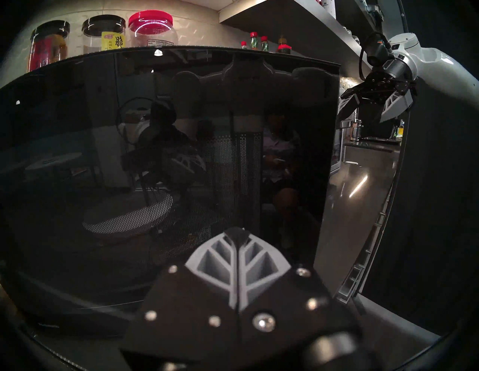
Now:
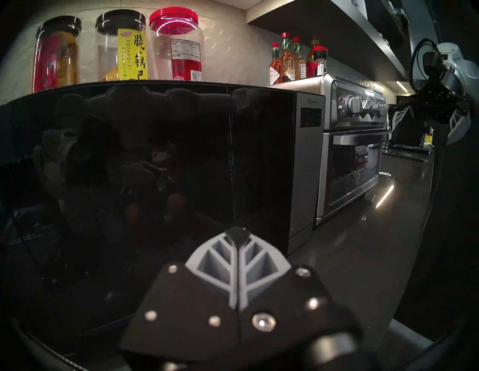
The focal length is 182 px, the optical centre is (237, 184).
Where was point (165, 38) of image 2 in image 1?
[142, 39]
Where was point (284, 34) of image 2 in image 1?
[252, 33]
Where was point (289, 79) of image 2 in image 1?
hidden
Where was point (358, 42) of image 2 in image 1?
[325, 40]
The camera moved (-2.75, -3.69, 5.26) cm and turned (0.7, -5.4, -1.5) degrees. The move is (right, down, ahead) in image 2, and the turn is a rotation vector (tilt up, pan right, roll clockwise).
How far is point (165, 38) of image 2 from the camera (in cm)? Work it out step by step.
In image 1: (142, 39)
Lens distortion: too large to triangulate
Depth by eye ~ 35.8 cm
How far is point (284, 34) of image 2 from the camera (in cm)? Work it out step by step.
In image 1: (252, 33)
Lens distortion: too large to triangulate
Depth by eye ~ 50.0 cm
